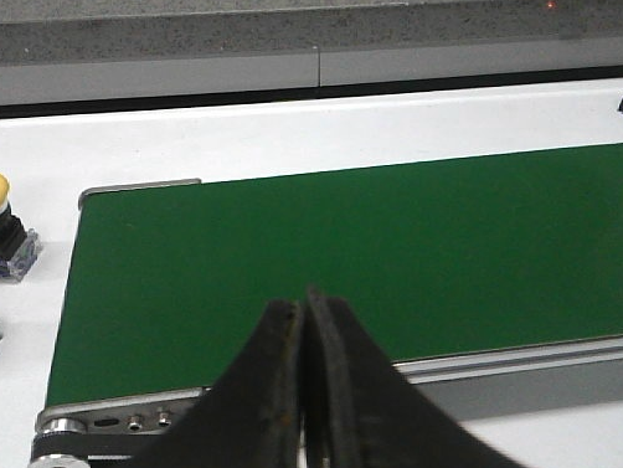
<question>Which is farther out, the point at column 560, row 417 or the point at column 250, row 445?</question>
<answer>Looks like the point at column 560, row 417.</answer>
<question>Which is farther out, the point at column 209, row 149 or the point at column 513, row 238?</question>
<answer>Looks like the point at column 209, row 149.</answer>
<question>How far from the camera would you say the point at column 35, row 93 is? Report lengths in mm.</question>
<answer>About 561 mm from the camera.</answer>
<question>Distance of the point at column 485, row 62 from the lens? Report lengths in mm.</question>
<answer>Somewhere near 590 mm.</answer>
